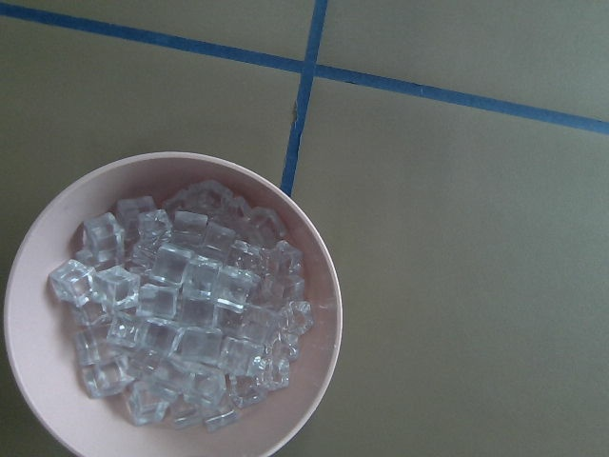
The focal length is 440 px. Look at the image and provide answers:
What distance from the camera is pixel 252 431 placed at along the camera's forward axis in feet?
0.996

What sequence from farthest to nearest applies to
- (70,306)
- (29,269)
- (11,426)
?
(11,426)
(70,306)
(29,269)

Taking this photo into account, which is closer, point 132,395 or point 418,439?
point 132,395

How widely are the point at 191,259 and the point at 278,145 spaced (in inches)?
4.75

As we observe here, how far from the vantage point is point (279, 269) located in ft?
1.053

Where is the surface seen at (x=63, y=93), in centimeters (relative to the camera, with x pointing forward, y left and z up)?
(35.5, 19.6, 10.8)

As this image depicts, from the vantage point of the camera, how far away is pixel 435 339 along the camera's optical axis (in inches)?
14.49

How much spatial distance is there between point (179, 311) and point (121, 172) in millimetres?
102

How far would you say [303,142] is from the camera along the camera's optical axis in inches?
14.25

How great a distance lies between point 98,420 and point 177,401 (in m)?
0.052

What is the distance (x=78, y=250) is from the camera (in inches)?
12.05

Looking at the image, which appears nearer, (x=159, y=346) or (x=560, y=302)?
(x=159, y=346)

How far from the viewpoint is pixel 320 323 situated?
1.012 feet

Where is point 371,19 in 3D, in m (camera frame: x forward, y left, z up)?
(0.363, -0.054, 0.171)

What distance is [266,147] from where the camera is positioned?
361mm

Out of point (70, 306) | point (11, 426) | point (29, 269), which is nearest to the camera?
point (29, 269)

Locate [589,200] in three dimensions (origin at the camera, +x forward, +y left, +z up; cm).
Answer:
(37.2, -24.0, 2.3)

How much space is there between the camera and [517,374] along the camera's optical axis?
371mm

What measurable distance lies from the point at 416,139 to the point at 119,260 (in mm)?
248

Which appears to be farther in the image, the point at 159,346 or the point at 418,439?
the point at 418,439

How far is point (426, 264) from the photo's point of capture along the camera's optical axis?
1.204 feet

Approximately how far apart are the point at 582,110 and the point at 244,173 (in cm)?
29.8

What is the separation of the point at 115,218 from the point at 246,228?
9.2 centimetres
